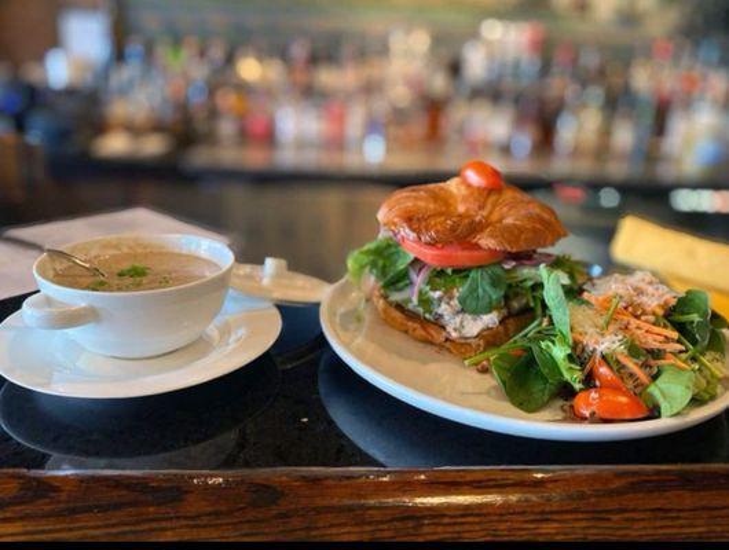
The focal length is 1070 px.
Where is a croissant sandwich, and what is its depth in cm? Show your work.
Pixel: (460, 260)
Edge pixels: (352, 279), (564, 235)
Size in pixels = √((564 − 352)² + (279 − 235)²) = 217 px
Physical size ≈ 14.2 cm
Distance from the camera = focal length × physical size ÷ size in pixels = 1070 × 14.2 ÷ 217 = 70.0 cm
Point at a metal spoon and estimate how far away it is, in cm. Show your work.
Pixel: (77, 261)
Edge pixels: (46, 249), (105, 275)
Size in pixels = √((105 − 46)² + (275 − 249)²) = 64 px
Physical size ≈ 3.8 cm
Distance from the camera = focal length × physical size ÷ size in pixels = 1070 × 3.8 ÷ 64 = 63.5 cm
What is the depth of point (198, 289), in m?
0.60
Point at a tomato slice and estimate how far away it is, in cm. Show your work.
Pixel: (451, 253)
Edge pixels: (400, 245), (502, 259)
Size in pixels = √((502 − 400)² + (259 − 245)²) = 103 px
Physical size ≈ 6.7 cm
Distance from the camera = focal length × physical size ÷ size in pixels = 1070 × 6.7 ÷ 103 = 69.6 cm
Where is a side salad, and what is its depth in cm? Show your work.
Pixel: (614, 349)
Edge pixels: (465, 360), (724, 344)
Size in pixels = √((724 − 465)² + (360 − 344)²) = 259 px
Physical size ≈ 15.0 cm
Distance from the camera = focal length × physical size ÷ size in pixels = 1070 × 15.0 ÷ 259 = 62.0 cm
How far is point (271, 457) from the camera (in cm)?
56.0
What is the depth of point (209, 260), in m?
0.66
